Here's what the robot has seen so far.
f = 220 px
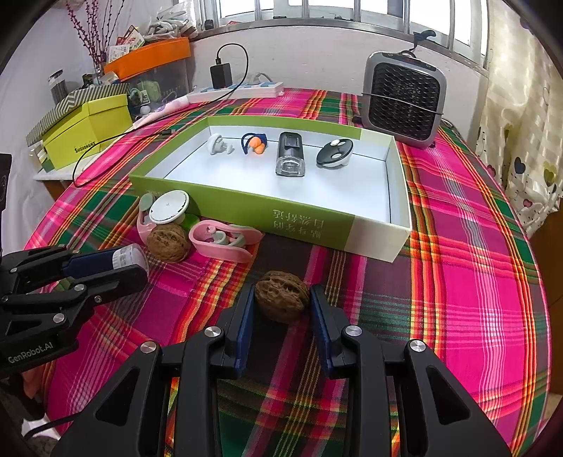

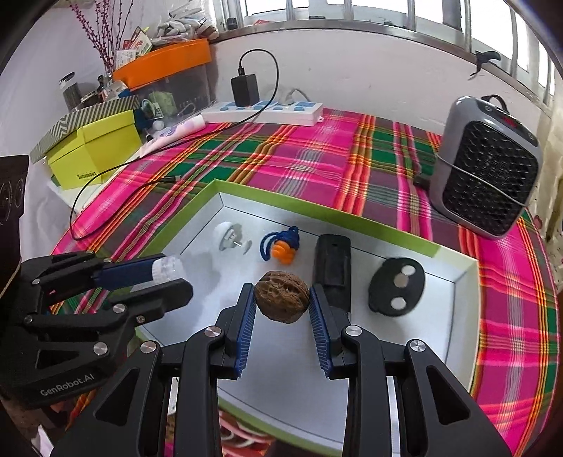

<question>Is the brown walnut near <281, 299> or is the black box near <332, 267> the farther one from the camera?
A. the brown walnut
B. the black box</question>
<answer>B.</answer>
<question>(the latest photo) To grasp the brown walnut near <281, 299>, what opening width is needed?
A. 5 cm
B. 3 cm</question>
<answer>B.</answer>
